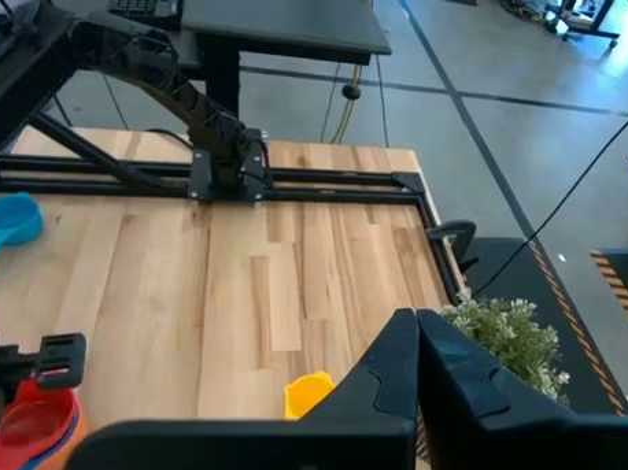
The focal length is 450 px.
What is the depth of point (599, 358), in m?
1.847
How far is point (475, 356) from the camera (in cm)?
7.7
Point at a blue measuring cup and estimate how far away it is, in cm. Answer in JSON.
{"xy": [10, 214], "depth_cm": 64.4}
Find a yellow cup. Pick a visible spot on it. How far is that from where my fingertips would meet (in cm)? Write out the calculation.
Where the fingertips would meet: pixel (419, 325), depth ~ 10.9 cm
Yellow cup: pixel (311, 388), depth ~ 57.6 cm
Forward = object depth - fingertip depth = 57.6 - 10.9 = 46.7 cm
Right of the fingertips ~ -9.4 cm
Down from the fingertips ~ 16.2 cm
Total distance = sqrt(forward**2 + right**2 + down**2) = sqrt(46.7**2 + (-9.4)**2 + 16.2**2) = 50.3 cm
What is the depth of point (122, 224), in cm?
71.6
